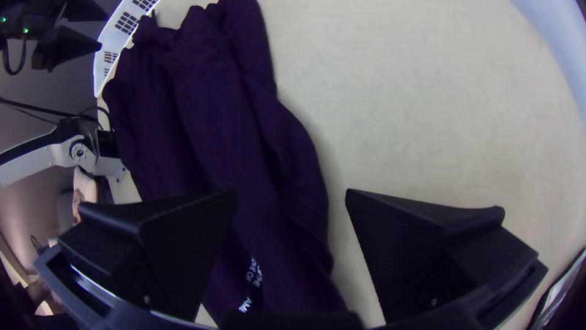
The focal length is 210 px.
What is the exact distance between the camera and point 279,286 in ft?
0.475

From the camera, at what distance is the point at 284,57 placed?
209 millimetres

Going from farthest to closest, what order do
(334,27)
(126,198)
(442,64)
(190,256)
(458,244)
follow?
(126,198), (334,27), (442,64), (190,256), (458,244)

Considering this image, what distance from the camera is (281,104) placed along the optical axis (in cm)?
19.1

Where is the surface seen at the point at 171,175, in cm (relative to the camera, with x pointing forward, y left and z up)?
(19.4, 13.0, -3.7)

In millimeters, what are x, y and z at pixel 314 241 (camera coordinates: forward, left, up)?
(167, -18, -88)

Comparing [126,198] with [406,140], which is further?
[126,198]

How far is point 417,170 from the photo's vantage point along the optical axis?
15.8 centimetres

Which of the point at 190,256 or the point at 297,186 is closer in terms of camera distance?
the point at 190,256

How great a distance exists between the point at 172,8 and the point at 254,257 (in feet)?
1.471

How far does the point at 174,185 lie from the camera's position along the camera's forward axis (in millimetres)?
191

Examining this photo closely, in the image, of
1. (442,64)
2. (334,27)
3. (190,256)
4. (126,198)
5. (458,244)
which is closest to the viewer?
(458,244)

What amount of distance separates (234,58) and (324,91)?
0.347 feet

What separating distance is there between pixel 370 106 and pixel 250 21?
0.170 metres

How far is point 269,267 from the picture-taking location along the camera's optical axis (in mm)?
154

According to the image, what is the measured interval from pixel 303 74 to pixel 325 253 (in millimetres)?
168

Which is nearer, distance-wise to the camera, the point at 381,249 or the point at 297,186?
the point at 381,249

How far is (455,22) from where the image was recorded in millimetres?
153

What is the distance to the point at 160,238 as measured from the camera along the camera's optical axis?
0.050 meters

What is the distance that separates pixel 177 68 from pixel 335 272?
0.930ft

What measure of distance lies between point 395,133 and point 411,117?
0.073ft

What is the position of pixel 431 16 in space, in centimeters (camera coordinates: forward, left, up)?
(16.3, -15.1, 13.6)

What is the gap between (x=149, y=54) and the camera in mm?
247
